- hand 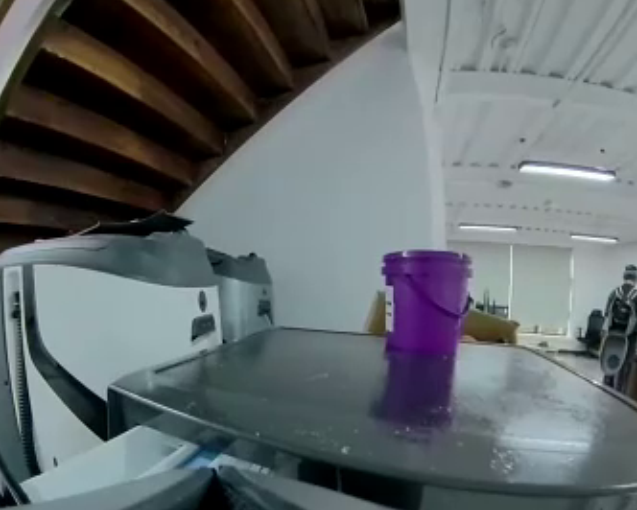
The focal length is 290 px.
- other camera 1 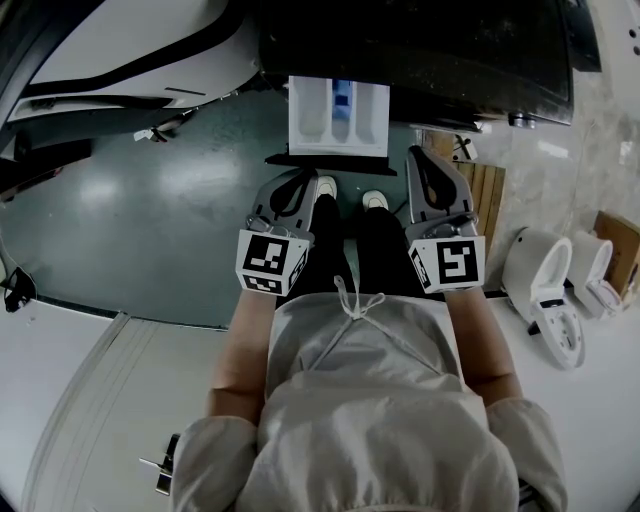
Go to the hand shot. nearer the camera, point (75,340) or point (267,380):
Point (267,380)
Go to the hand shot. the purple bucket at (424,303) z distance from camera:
51.7 cm
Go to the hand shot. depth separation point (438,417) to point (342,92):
146.9 cm
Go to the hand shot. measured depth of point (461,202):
516.5 cm
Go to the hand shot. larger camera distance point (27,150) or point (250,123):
Point (250,123)
